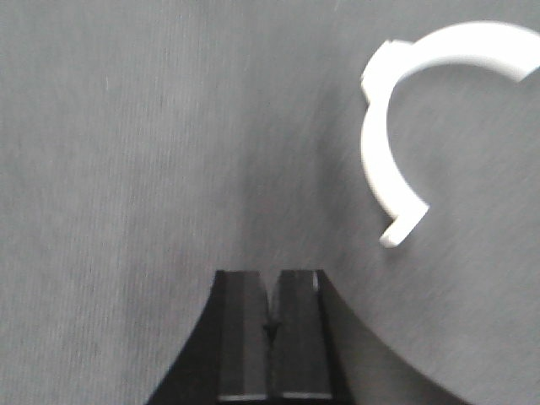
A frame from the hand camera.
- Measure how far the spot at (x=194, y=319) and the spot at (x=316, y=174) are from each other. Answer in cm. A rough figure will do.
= 10
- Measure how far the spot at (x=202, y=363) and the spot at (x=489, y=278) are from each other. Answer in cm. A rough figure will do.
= 19
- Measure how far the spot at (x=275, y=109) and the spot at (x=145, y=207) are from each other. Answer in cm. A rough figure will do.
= 9
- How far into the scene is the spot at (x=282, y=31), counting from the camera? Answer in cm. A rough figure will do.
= 25
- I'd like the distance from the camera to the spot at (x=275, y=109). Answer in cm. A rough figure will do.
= 24
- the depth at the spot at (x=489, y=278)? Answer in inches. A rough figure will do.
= 9
